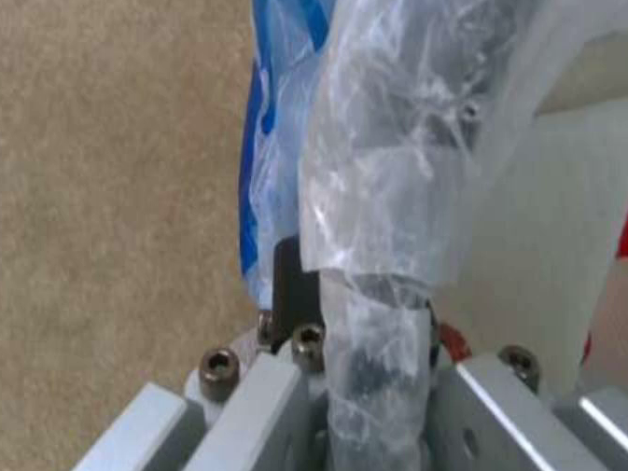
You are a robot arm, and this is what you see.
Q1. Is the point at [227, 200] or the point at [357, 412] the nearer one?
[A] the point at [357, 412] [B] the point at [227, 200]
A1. A

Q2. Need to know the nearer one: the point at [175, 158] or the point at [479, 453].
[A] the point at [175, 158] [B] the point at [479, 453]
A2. B

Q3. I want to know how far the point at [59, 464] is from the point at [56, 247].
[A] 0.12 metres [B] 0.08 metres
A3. A

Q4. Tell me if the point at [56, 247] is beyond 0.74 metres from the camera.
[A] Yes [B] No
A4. B

